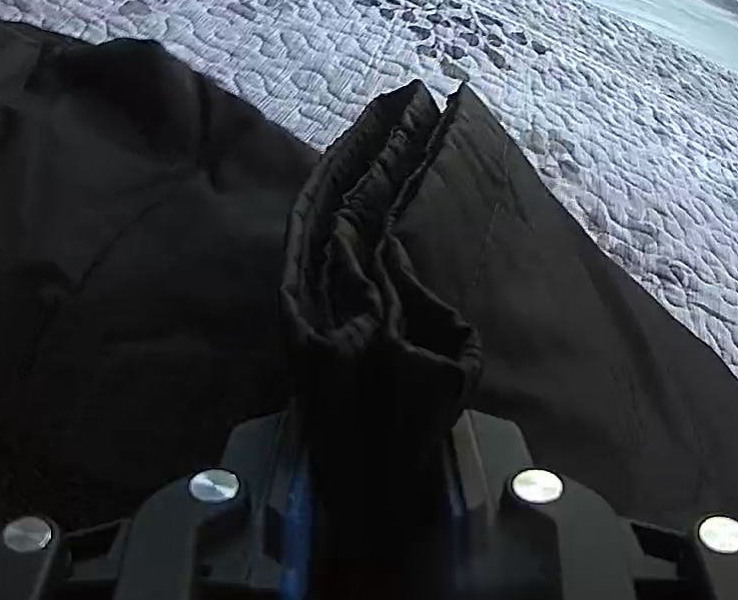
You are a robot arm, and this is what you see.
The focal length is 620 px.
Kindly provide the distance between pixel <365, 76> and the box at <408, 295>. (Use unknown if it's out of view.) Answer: unknown
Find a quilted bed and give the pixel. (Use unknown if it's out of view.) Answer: <670, 127>
